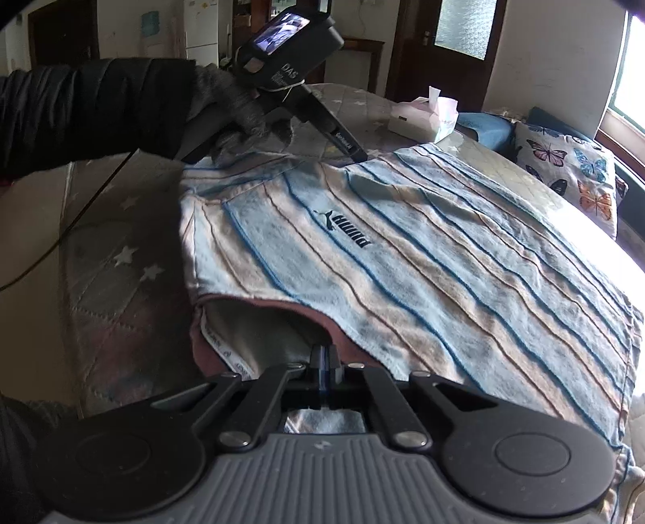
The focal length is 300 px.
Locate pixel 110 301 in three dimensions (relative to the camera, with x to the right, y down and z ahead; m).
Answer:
(-0.164, 0.017, 0.190)

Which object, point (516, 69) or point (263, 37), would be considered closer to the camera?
point (263, 37)

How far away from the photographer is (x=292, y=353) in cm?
17.5

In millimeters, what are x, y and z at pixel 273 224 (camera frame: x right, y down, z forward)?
(-42, -47, 254)

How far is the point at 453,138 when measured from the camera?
0.487m

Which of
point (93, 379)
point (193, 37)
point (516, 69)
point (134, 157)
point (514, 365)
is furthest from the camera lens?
point (193, 37)

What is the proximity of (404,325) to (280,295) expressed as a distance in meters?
0.087

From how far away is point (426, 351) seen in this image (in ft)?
0.594

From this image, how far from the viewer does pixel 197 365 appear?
156 mm

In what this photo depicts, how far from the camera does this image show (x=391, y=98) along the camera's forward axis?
2.138 metres

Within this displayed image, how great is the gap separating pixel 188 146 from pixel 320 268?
0.171 meters

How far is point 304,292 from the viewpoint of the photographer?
0.207 m

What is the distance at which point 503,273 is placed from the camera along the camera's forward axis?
248mm

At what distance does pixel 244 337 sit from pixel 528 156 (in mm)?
1491

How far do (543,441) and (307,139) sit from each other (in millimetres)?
430

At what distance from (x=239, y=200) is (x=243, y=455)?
0.832 ft

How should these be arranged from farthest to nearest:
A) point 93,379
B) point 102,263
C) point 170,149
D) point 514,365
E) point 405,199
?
point 405,199, point 170,149, point 102,263, point 514,365, point 93,379

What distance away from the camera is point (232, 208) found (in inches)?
10.39

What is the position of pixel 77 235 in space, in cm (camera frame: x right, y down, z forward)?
(-25.7, -4.6, 23.5)

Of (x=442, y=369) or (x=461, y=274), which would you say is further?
(x=461, y=274)

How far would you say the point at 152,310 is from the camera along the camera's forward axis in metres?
0.190

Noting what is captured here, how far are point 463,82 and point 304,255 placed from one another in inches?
89.35

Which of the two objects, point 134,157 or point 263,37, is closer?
point 263,37
